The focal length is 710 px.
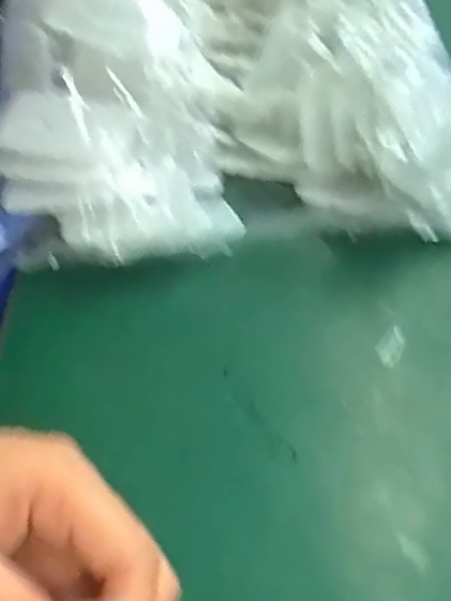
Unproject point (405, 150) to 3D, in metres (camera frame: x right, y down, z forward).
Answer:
(0.085, -0.071, 0.346)

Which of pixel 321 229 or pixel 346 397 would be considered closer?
pixel 346 397

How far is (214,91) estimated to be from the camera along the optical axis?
0.380m

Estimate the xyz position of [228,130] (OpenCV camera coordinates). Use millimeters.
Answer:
(1, -93, 393)

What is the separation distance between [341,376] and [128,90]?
0.176 meters

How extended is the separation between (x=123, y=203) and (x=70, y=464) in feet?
0.541

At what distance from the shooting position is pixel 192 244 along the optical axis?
35.5 cm

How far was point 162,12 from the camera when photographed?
1.206ft

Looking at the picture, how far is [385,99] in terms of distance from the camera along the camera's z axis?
0.342 m

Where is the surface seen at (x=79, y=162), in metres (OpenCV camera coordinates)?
(-0.072, -0.068, 0.345)

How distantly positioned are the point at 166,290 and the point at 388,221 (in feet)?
0.397

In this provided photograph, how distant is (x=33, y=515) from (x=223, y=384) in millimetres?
144

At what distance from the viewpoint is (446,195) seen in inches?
14.21

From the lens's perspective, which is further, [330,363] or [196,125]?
[196,125]

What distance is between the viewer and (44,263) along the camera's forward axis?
0.355 metres

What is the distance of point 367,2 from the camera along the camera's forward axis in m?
0.381

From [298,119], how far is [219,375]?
0.150m

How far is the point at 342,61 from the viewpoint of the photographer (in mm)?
347

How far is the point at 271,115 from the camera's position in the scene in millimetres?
397

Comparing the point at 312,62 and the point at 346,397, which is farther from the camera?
the point at 312,62
